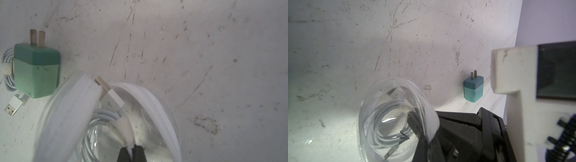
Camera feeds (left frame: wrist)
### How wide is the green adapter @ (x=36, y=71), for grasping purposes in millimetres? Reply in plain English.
48 millimeters or so.

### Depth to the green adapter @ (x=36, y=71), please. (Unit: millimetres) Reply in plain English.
I'd say 135 millimeters.

